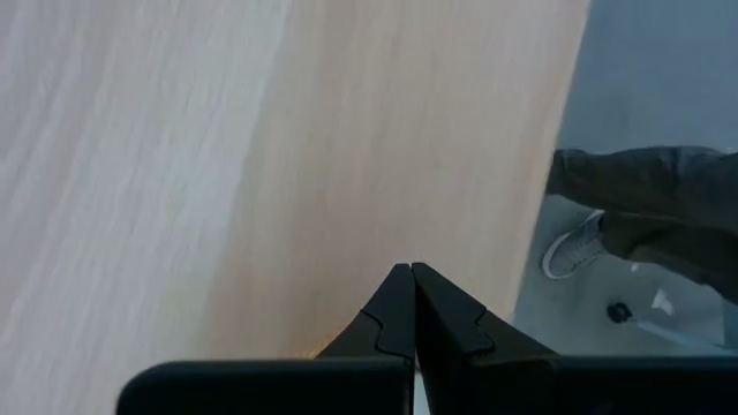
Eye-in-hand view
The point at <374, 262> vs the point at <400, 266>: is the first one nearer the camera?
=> No.
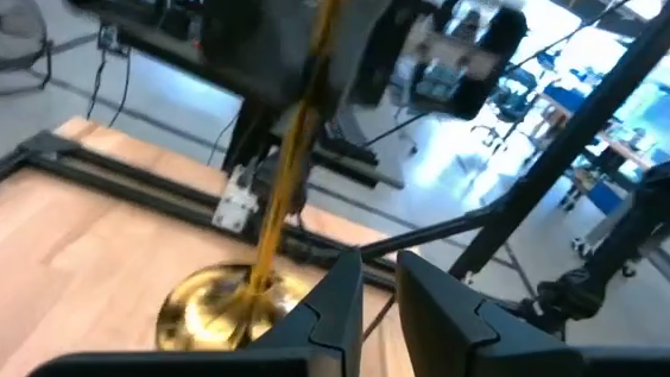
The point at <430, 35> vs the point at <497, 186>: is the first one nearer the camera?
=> Yes.
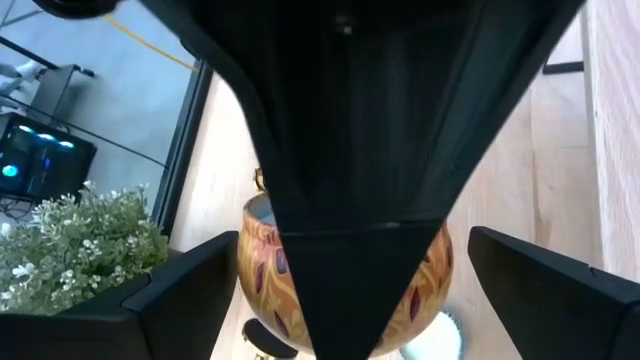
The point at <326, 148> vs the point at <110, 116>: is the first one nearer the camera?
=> Yes.
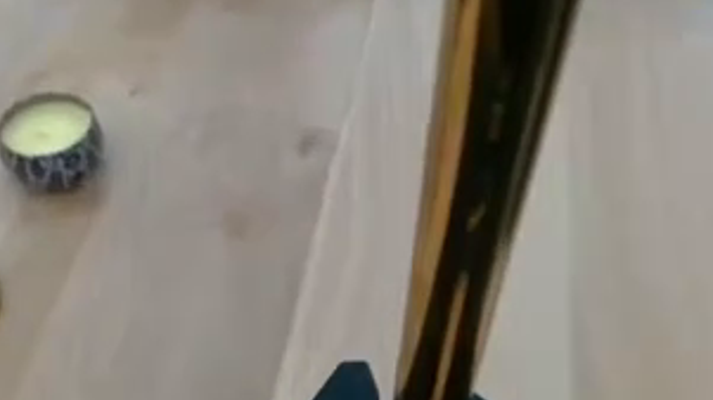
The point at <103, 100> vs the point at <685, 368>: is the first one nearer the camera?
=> No.
